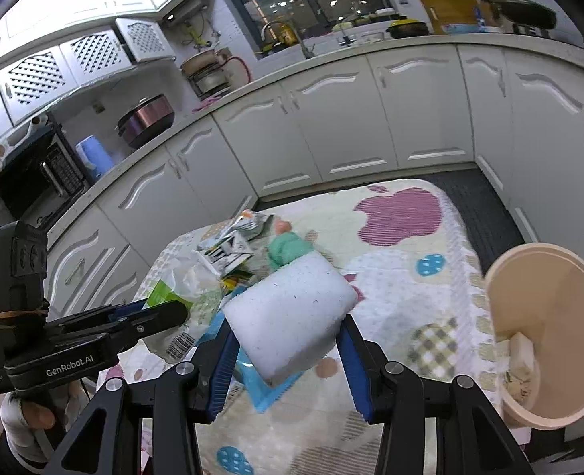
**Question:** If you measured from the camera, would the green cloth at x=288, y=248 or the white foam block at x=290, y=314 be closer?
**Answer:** The white foam block is in front.

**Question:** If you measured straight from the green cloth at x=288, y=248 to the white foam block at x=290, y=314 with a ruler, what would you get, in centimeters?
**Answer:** The distance is about 18 cm.

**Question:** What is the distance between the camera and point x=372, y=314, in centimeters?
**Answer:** The depth is 22 cm.

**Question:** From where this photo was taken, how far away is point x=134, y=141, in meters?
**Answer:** The camera is 1.06 m from point x=134, y=141.

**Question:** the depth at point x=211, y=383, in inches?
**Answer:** Around 3 in.

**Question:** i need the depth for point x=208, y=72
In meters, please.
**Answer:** The camera is 1.46 m from point x=208, y=72.

